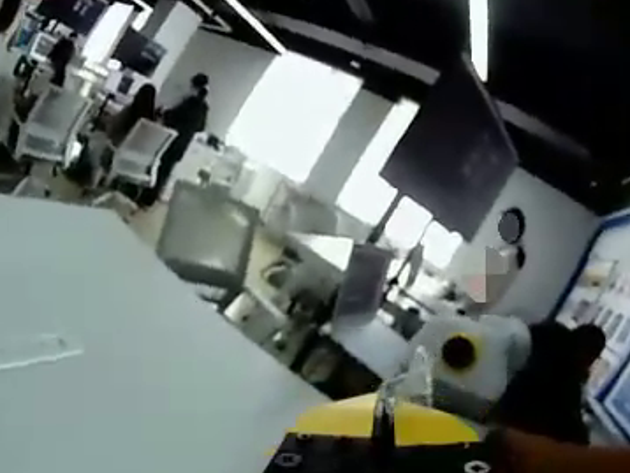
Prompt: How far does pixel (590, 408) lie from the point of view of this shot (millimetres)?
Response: 1671

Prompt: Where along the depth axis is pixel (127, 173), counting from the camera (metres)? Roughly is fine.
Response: 2.77

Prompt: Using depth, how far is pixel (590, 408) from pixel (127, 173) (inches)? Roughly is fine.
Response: 148

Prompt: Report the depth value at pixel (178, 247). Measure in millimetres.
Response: 1414

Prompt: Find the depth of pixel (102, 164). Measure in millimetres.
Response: 2760

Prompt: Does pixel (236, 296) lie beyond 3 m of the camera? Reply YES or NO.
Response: NO

